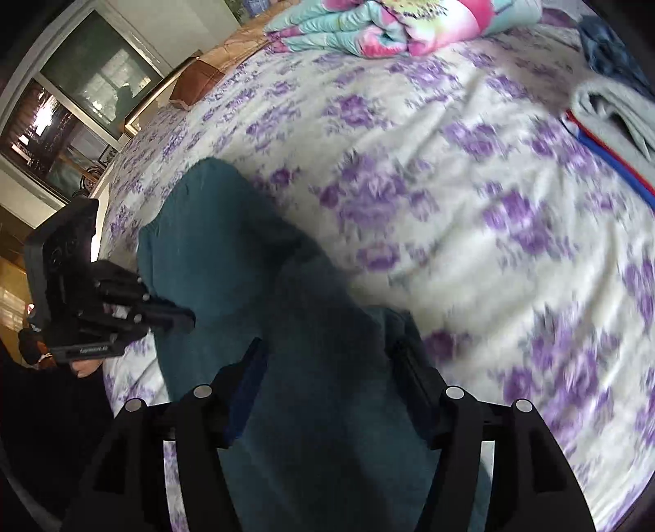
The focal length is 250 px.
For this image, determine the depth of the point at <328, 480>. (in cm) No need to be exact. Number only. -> 10
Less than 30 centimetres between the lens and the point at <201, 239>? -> Yes
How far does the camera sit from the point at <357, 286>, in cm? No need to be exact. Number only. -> 13
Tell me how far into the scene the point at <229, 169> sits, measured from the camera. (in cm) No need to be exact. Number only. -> 16
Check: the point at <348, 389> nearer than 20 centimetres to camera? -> Yes
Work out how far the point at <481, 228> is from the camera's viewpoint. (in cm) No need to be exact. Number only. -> 12
